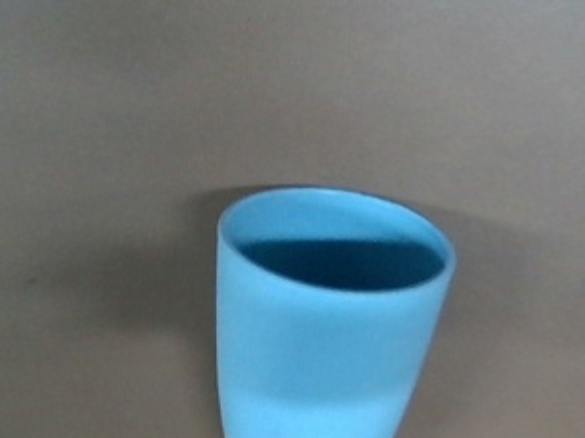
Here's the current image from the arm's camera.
Is point (159, 197) out past 0.2 m from the camera? Write 1 for yes and 0 for no.
Answer:
1
Tell me the distance between the camera and point (207, 289). A rough figure will do.
Answer:
0.30 m.
farther from camera: point (339, 311) or point (233, 157)?
Answer:
Point (233, 157).
Range to point (215, 21)? A rough figure will do.
Answer:
0.27 m.
